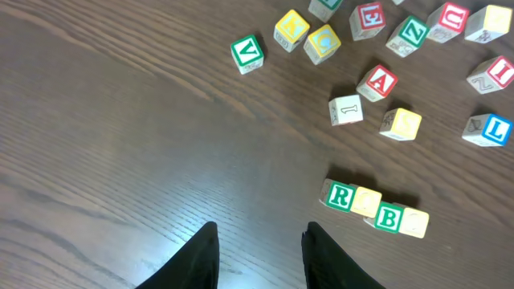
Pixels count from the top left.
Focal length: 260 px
<question>Teleop question: on the wrist feed, do I drive up or down to aim at the block at (291, 27)? Reply in plain English.</question>
<answer>As shown by the wrist cam, the gripper reaches the block at (291, 27) in aim by moving up.</answer>
<question>Give me the side offset to the yellow cube at (414, 219), measured from the fingertips. (Unit: centimeters) Reply in plain English.</question>
<answer>Measured sideways from the fingers, the position of the yellow cube at (414, 219) is 18.0 centimetres to the right.</answer>
<question>The gripper must shift which way to line up with the block at (291, 27), left or right? Reply in plain English.</question>
<answer>To line up with the block at (291, 27), the gripper must shift right.</answer>
<question>How far away along the pointing direction is the block at (291, 27) from the gripper fingertips? (Unit: centimeters) Reply in plain English.</question>
<answer>The axial distance from the jaws to the block at (291, 27) is 25.9 centimetres.</answer>
<question>From the tips of the fingers, how far forward along the approach axis is the yellow cube at (414, 219)? (Unit: centimeters) Reply in plain English.</question>
<answer>Moving straight along its axis, the tool tip reaches the level of the yellow cube at (414, 219) after 16.0 centimetres.</answer>
